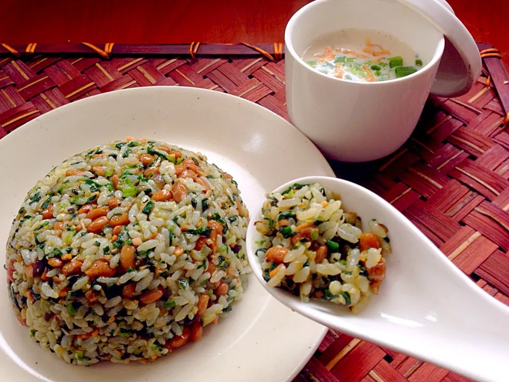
1. The soy milk soup located at (362,56) and the surface at (315,248): distance? Reply in plain English.
The 3D distance between the soy milk soup located at (362,56) and the surface at (315,248) comes to 12.7 centimetres.
2. Which is more close to camera, the soy milk soup located at (362,56) or the surface at (148,321)? Reply in plain English.
Of the two, the soy milk soup located at (362,56) and the surface at (148,321), the one nearest the camera is the surface at (148,321).
3. How far would I have to move to get from the surface at (148,321) to the surface at (118,309) in a straight line? Reply in plain English.
The surface at (148,321) and the surface at (118,309) sit about 1.3 centimetres from each other.
4. Depth check: which is nearer the camera, the surface at (170,73) or the surface at (118,309)? Reply in plain English.
Comparing how far the surface at (170,73) and the surface at (118,309) are from the camera, the nearer is the surface at (118,309).
5. What's the z-distance of the surface at (315,248) from the camera? Reply in plain English.
In this image, the depth of the surface at (315,248) is roughly 26.8 centimetres.
